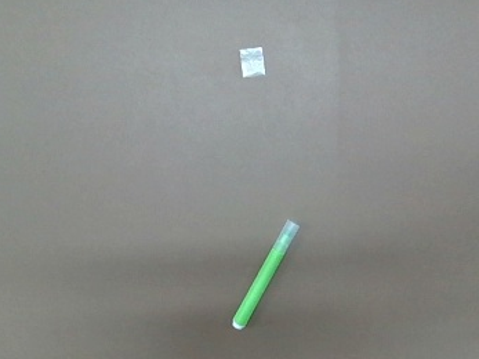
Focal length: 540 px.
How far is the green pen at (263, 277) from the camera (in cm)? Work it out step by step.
Physical span: about 13.1 cm
Edges: (236, 327), (294, 222)
Span in the image = sqrt((294 - 236)^2 + (327 - 222)^2) = 120 px
Distance = focal length * physical span / span in the image = 540 * 13.1 / 120 = 59.0 cm
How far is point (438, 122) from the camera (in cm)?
57.6
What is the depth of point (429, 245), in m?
0.590
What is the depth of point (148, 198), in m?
0.577
